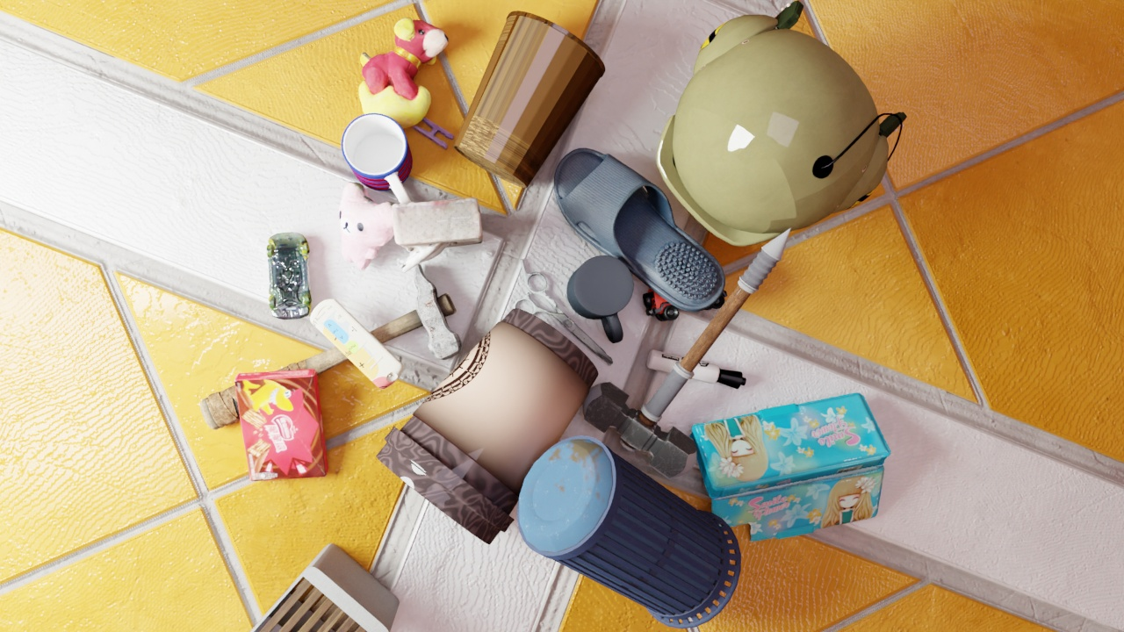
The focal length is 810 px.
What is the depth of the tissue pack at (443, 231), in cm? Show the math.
Opposite edges: (393, 234), (482, 234)
Real size across the view ≈ 10.0 cm
Apparent size = 482 − 393 = 89 px
Distance from the camera = focal length × real size / apparent size = 810 × 10.0 / 89 = 91.0 cm
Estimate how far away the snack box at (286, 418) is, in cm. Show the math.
Opposite edges: (275, 371), (287, 478)
Real size across the view ≈ 12.6 cm
Apparent size = √((287 − 275)² + (478 − 371)²) = 108 px
Distance from the camera = focal length × real size / apparent size = 810 × 12.6 / 108 = 94.5 cm
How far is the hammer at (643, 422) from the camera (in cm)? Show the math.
Opposite edges: (783, 231), (674, 476)
Real size across the view ≈ 30.6 cm
Apparent size = √((783 − 674)² + (476 − 231)²) = 268 px
Distance from the camera = focal length × real size / apparent size = 810 × 30.6 / 268 = 92.5 cm
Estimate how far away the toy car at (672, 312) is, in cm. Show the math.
Opposite edges: (642, 300), (724, 303)
Real size across the view ≈ 10.2 cm
Apparent size = √((724 − 642)² + (303 − 300)²) = 82 px
Distance from the camera = focal length × real size / apparent size = 810 × 10.2 / 82 = 100.8 cm
